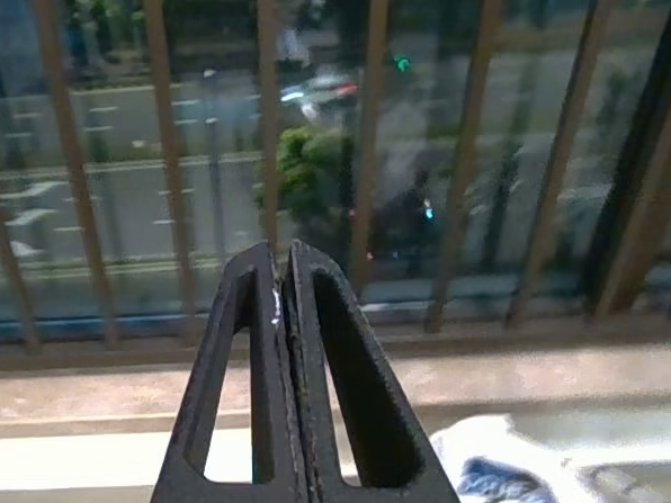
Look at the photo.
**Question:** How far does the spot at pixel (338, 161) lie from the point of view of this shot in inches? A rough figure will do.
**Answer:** It's about 40 inches away.

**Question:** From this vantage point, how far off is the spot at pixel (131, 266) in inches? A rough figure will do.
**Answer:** The spot at pixel (131, 266) sits about 42 inches away.

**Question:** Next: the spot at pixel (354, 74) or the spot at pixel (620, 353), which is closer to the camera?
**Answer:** The spot at pixel (354, 74) is nearer the lens.

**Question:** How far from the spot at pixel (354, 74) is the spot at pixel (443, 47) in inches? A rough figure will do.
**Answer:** ~4 inches

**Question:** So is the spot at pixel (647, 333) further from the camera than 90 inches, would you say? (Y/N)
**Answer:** N

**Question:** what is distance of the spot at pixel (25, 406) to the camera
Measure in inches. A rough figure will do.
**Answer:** 42 inches or so.

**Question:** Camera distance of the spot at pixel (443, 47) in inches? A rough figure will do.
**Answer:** Approximately 37 inches.

